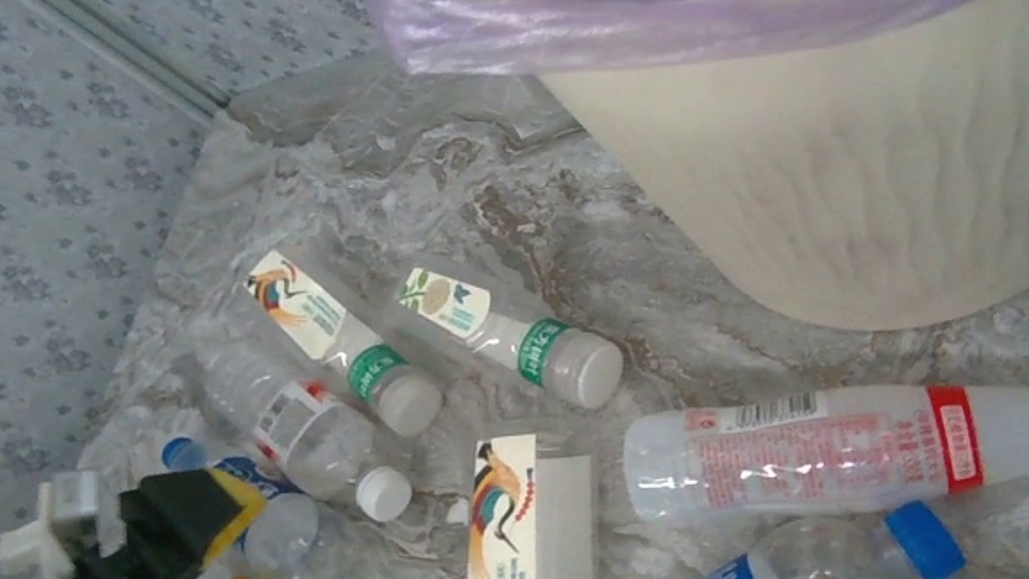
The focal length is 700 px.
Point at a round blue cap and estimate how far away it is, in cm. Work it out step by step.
Position in the image: (922, 535)
Edges: (907, 553), (946, 527)
Size in the image = √((946 - 907)² + (553 - 527)²) = 47 px
True size ≈ 1.7 cm
Distance from the camera = focal length × true size / size in the image = 700 × 1.7 / 47 = 25.3 cm
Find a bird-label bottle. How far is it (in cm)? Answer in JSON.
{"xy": [290, 285], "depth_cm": 52.6}
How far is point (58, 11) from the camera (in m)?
0.744
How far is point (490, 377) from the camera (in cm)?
47.1
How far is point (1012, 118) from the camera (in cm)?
19.5
